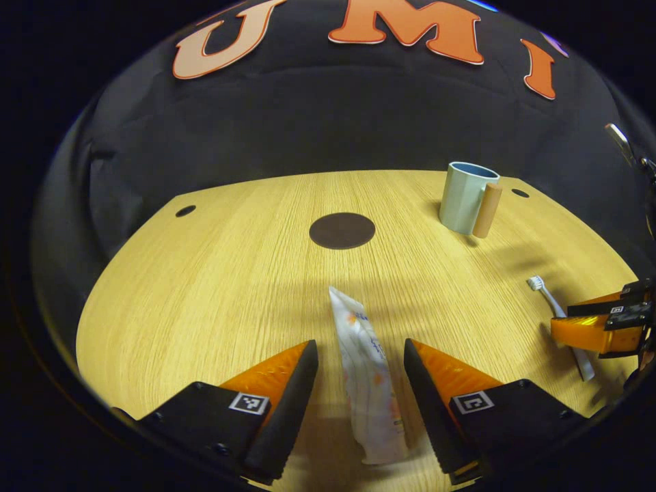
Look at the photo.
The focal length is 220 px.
Question: Compared to the toothpaste at 367,383, how much farther from the lens is the dark round coaster at 341,229? A rough figure will do.
Answer: The dark round coaster at 341,229 is farther by 19 centimetres.

Question: Compared to the spot at pixel 205,358, how much farther from the lens is the desk at 210,272? A rough figure will do.
Answer: The desk at 210,272 is farther by 10 centimetres.

Question: Compared to the spot at pixel 210,316, how much farther from the lens is the spot at pixel 202,184? A rough figure will do.
Answer: The spot at pixel 202,184 is farther by 34 centimetres.

Question: Compared to the spot at pixel 254,383, how much farther from the lens is the spot at pixel 240,162? A rough figure will do.
Answer: The spot at pixel 240,162 is farther by 42 centimetres.

Question: Find out if the spot at pixel 440,132 is farther than 30 centimetres from the camera
Answer: yes

Question: I'd like the distance from the camera to the spot at pixel 263,363. A rough figure will do.
Answer: The depth is 12 centimetres.

